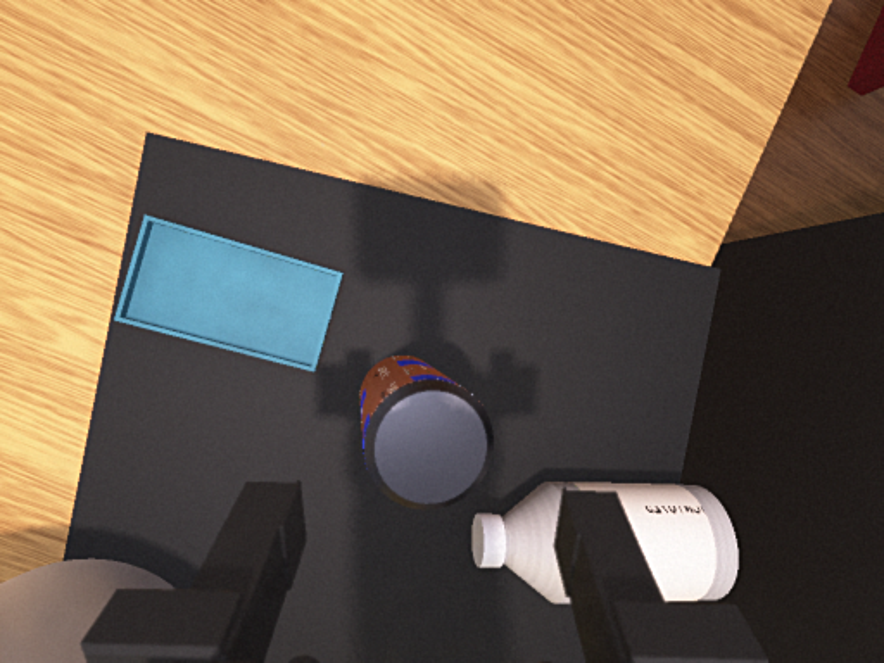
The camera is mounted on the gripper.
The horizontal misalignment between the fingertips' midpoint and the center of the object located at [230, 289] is 108 mm.
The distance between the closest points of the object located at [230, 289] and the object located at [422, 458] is 30 mm.
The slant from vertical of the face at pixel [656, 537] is 64°.
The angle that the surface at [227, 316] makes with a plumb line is 90°.
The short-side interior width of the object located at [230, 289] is 58 mm.
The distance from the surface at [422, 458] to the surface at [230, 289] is 181 mm.
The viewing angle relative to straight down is 10°.
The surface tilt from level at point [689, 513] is 50°.
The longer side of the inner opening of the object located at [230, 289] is 112 mm.
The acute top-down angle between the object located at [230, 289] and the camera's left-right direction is 16°.
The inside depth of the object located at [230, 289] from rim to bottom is 8 mm.
